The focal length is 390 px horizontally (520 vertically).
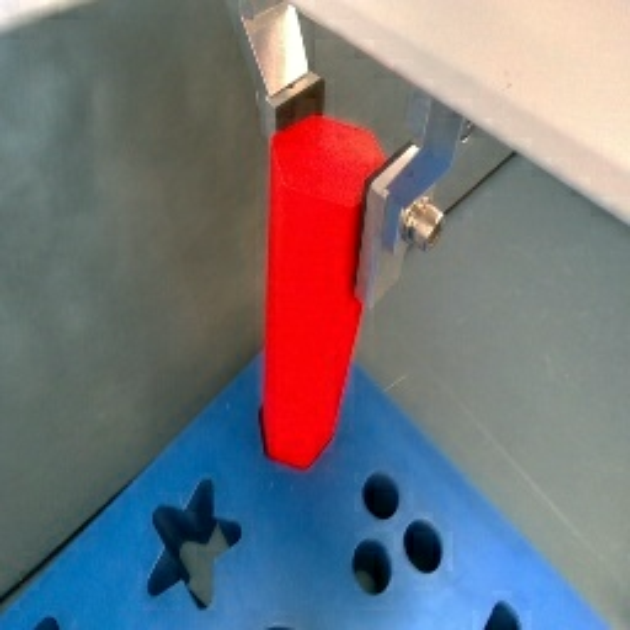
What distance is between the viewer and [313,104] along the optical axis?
138 millimetres

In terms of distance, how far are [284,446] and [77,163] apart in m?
0.17

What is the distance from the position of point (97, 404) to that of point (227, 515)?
0.10 metres

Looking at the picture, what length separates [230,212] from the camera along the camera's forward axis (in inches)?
10.68

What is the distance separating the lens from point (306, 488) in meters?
0.20

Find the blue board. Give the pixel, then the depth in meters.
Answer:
[271, 530], 0.189 meters

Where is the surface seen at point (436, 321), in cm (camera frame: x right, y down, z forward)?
(10.5, 0.2, 31.4)

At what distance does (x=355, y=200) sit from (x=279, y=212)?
1.00 inches

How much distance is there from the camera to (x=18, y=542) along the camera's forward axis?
21.9 cm

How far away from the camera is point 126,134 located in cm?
23.6

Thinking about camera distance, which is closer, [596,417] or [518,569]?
[518,569]

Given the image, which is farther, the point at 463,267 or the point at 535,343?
the point at 463,267

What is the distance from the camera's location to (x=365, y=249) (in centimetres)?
12.0

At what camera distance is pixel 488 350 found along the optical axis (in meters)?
0.30

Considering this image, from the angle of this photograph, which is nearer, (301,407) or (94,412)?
(301,407)

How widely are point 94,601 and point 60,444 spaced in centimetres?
8.2

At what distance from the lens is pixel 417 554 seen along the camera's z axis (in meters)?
0.20

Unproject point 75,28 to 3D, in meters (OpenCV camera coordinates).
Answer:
(-0.134, -0.125, 0.220)
